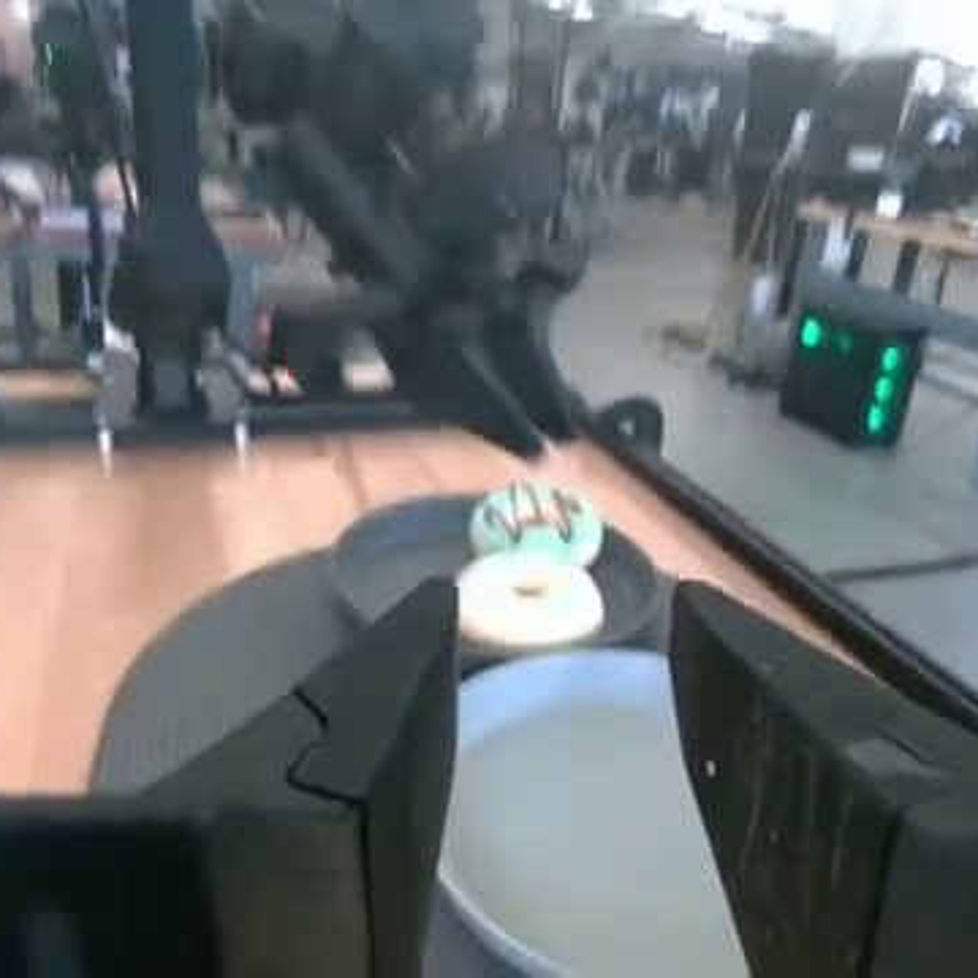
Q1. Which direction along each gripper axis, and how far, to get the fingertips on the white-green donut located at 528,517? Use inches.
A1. In the end effector's own frame, reaching the white-green donut located at 528,517 takes a move of 0.7 in to the right, 6.2 in down and 16.4 in forward.

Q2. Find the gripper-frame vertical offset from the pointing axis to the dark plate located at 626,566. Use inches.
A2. The TCP, moving up or down in gripper coordinates to center on the dark plate located at 626,566, needs to go 7.2 in down.

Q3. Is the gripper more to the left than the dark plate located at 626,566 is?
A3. Yep

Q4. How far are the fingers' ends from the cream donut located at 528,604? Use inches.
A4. The gap between the jaw tips and the cream donut located at 528,604 is about 14.1 in.

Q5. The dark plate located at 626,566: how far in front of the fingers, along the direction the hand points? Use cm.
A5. The approach depth from the fingertips to the dark plate located at 626,566 is about 40.1 cm.

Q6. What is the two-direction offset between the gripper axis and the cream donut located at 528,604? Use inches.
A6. Aligning the claw with the cream donut located at 528,604 in the gripper's frame takes 0.5 in to the right and 6.5 in down.

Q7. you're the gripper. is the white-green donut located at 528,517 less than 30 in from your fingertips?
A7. Yep

